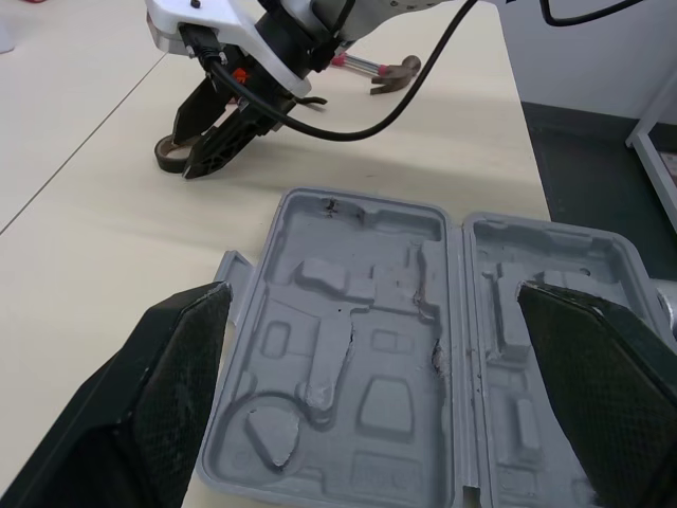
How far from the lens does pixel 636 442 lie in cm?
6.3

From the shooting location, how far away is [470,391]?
0.706ft

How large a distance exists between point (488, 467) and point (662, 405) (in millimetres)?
153

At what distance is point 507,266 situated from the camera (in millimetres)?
271

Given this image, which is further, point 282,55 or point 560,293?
point 282,55

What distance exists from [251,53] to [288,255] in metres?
0.131

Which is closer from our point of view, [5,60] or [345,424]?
[345,424]

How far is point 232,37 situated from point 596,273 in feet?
0.919

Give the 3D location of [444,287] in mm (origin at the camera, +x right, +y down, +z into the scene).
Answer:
(65, 19, 260)

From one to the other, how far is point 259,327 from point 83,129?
28.9 centimetres

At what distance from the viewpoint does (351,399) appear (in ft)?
0.711

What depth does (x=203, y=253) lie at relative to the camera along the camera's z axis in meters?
0.286

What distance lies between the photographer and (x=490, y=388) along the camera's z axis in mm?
222

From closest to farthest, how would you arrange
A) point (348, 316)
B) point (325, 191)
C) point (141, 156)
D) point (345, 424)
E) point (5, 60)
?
1. point (345, 424)
2. point (348, 316)
3. point (325, 191)
4. point (141, 156)
5. point (5, 60)

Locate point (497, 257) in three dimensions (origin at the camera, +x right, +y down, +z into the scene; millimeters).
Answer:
(107, 0, 282)

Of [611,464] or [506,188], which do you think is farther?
[506,188]

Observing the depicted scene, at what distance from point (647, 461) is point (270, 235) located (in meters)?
0.235

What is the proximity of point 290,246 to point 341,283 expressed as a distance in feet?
0.166

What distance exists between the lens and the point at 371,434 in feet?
0.677

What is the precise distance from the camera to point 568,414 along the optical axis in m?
0.080

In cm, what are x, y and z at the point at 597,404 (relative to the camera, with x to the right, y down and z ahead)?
(4.5, 2.6, 7.2)

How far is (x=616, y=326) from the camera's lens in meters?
0.069

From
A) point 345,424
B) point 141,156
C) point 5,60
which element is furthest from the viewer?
point 5,60
